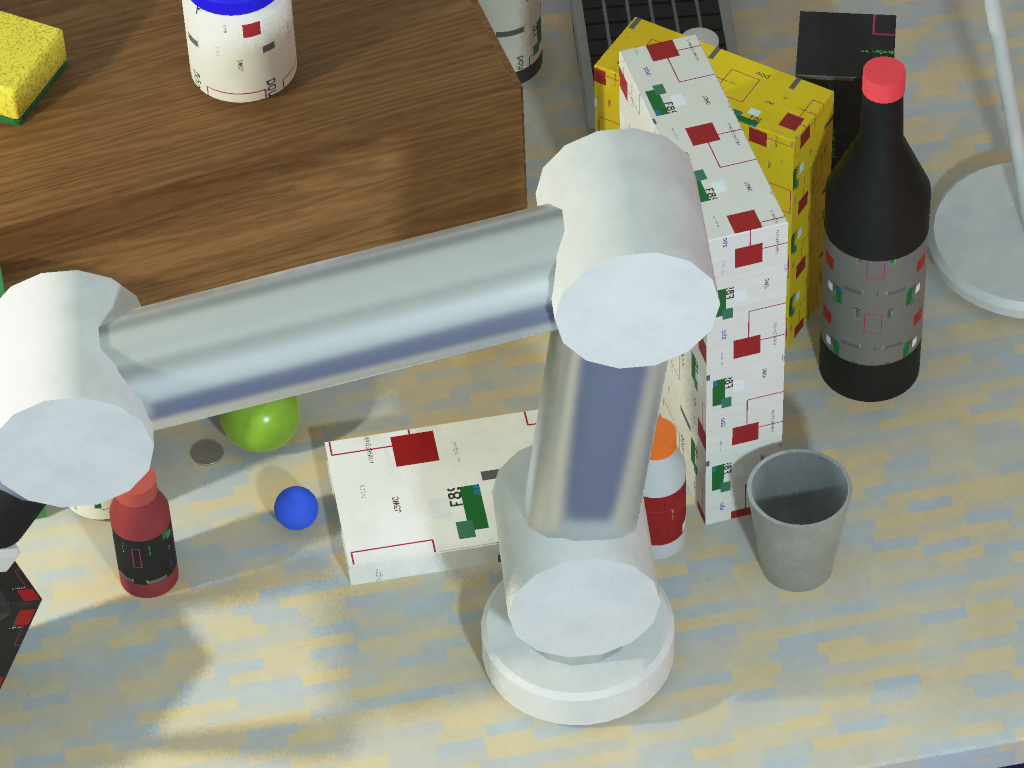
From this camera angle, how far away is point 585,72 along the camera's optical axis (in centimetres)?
316.7

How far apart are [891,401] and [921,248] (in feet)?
0.48

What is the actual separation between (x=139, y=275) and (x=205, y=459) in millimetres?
158

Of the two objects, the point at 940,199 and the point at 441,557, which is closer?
the point at 441,557

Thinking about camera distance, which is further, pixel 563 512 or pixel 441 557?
pixel 441 557

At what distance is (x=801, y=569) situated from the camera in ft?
9.14

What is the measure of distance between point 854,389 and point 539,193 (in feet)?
1.63

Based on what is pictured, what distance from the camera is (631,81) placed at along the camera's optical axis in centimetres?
275.3

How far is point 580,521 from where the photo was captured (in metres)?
2.62

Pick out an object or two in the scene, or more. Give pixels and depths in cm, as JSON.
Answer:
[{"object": "coin", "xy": [207, 453], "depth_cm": 291.5}, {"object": "bottle", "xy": [144, 539], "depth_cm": 277.7}]

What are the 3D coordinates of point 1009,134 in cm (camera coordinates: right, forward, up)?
(37.2, 292.6, 18.6)

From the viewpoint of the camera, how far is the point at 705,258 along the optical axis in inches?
96.10

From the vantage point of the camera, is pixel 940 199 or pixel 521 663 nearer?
pixel 521 663

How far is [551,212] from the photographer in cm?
246.5

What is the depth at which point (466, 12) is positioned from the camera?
2900 mm

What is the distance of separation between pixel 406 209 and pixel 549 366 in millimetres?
371

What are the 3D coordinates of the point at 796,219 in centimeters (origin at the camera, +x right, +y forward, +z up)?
(20.9, 288.2, 12.1)

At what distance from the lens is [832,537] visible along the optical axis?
2.77 meters
